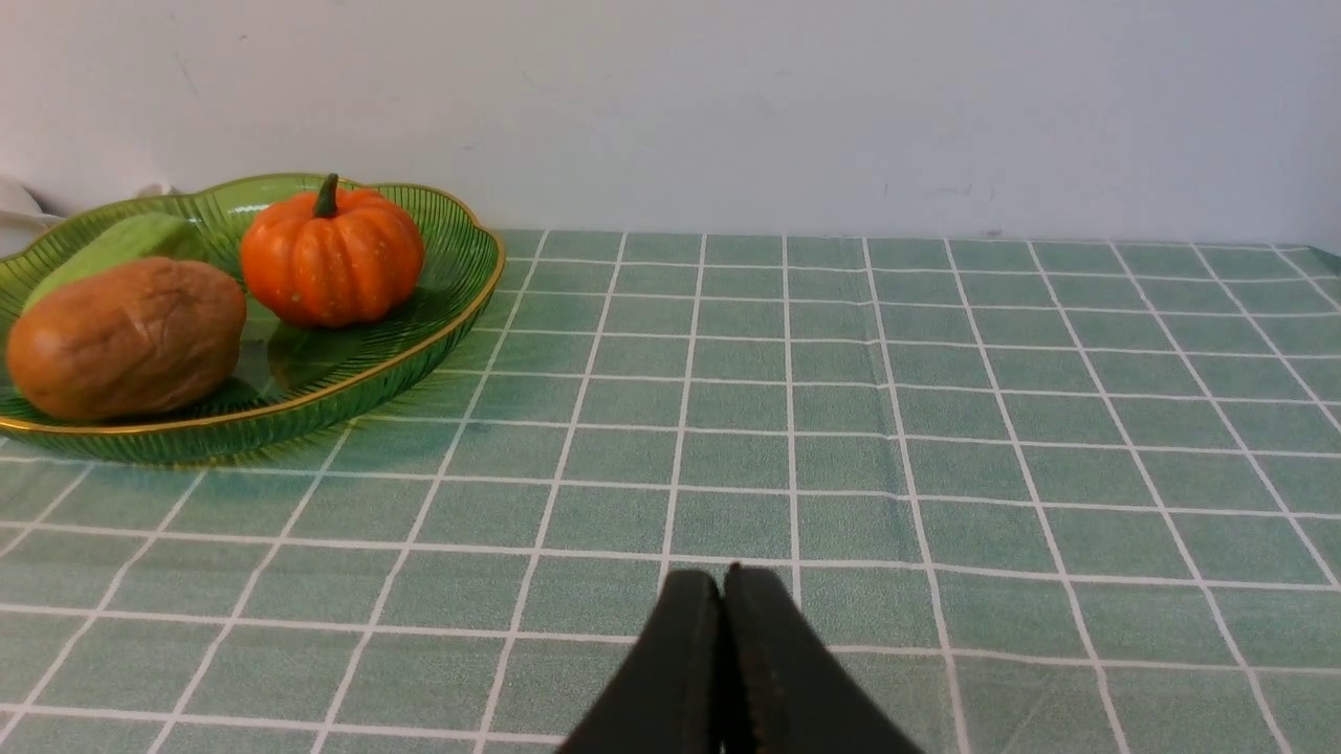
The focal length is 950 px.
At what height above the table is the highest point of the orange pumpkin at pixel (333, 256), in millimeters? 60
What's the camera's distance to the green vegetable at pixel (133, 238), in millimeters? 463
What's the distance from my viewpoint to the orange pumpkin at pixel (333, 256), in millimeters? 441
